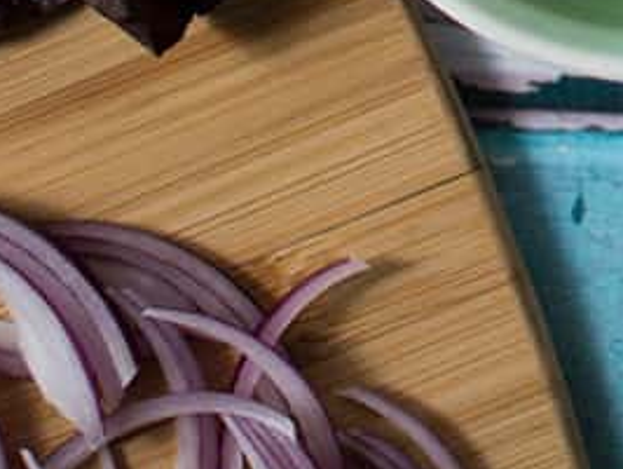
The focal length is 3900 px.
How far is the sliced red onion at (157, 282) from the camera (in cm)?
65.2
